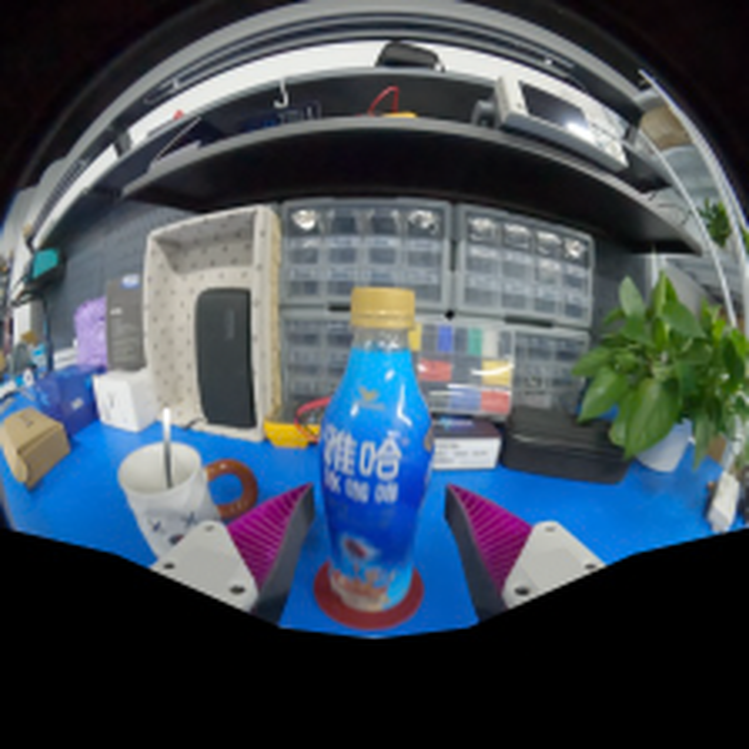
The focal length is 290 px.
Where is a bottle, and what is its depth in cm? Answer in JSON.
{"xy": [376, 449], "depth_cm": 12.2}
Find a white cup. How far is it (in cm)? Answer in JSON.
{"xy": [162, 513], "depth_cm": 14.4}
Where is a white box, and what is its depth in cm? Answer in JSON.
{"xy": [128, 402], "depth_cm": 36.6}
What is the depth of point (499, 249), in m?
0.414
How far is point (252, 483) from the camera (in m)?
0.232
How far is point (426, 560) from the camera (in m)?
0.220
